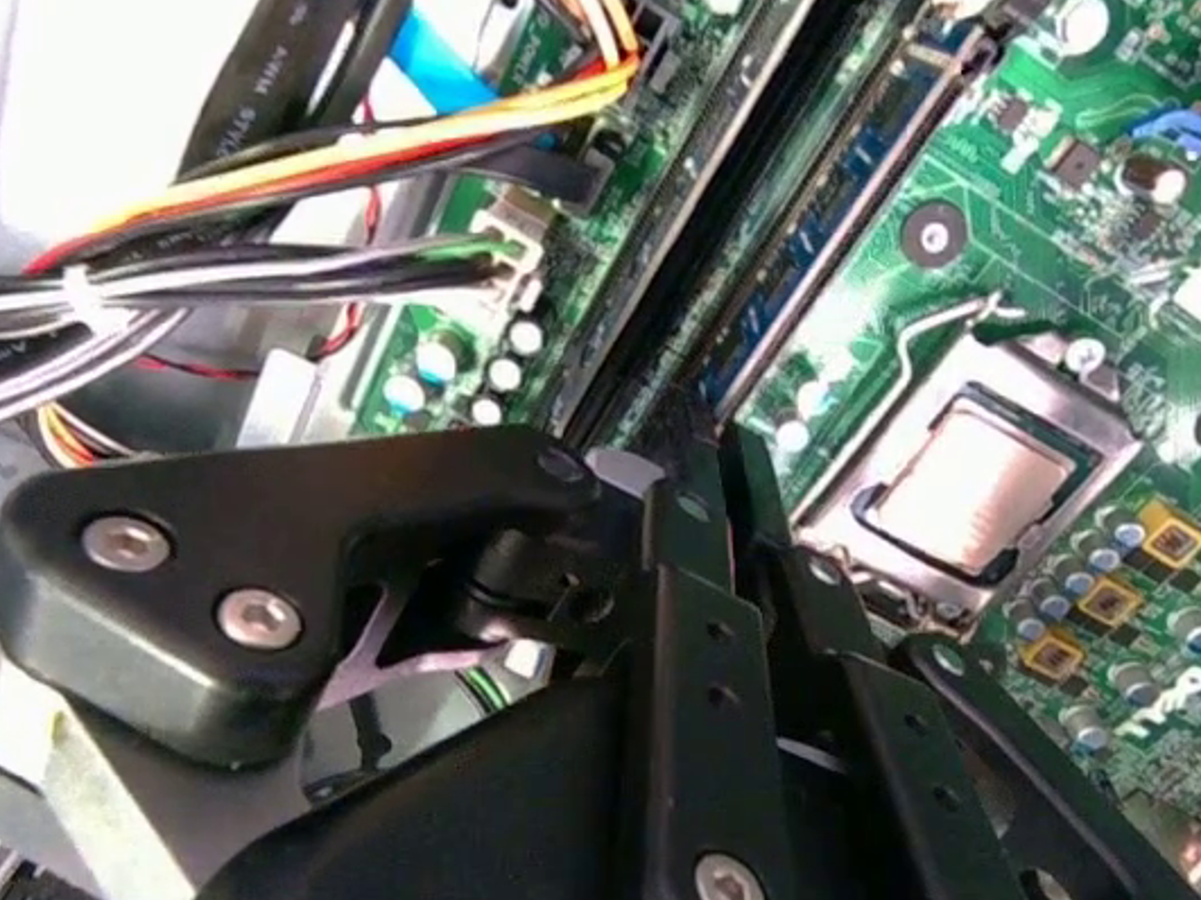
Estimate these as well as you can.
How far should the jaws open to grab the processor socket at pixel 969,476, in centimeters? Roughly 5.8 cm
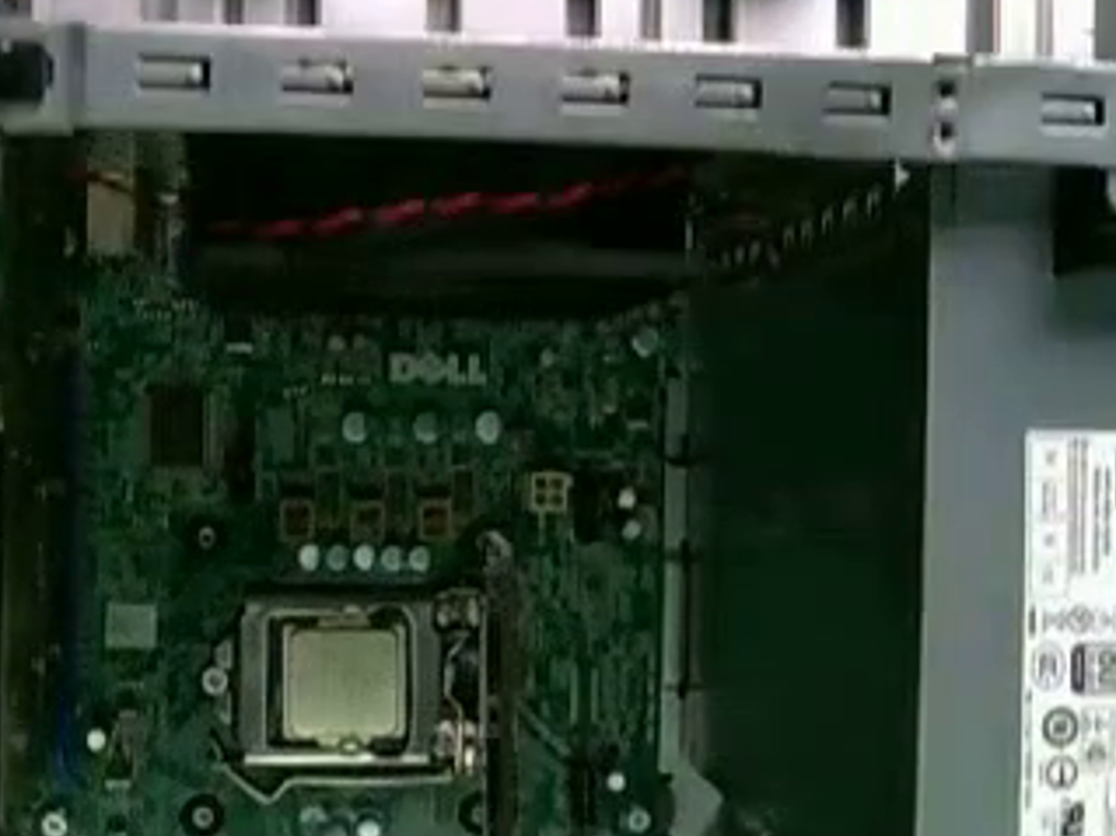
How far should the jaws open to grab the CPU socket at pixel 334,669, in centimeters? Roughly 5.4 cm
